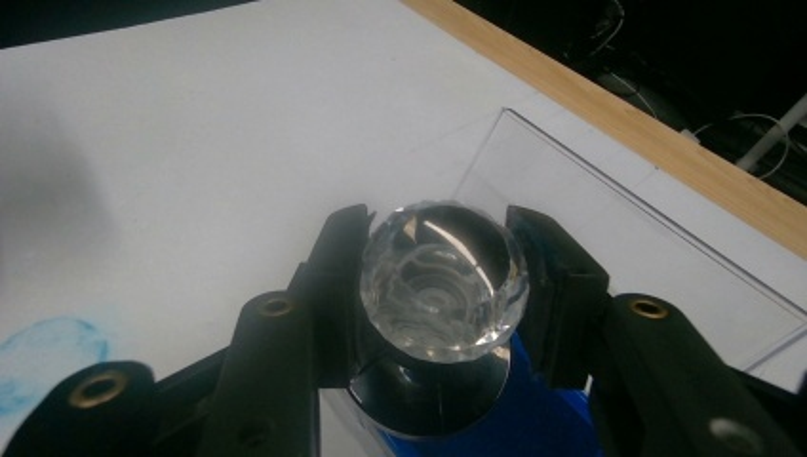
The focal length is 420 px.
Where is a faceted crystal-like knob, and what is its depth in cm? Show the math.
Pixel: (444, 271)
Endpoints: (362, 272), (528, 292)
Size in the image = √((528 - 362)² + (292 - 272)²) = 167 px
Actual size ≈ 3.4 cm
Depth = focal length × actual size / size in the image = 420 × 3.4 / 167 = 8.6 cm
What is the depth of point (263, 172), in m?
0.277
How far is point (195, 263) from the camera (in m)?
0.228
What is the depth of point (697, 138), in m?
1.521
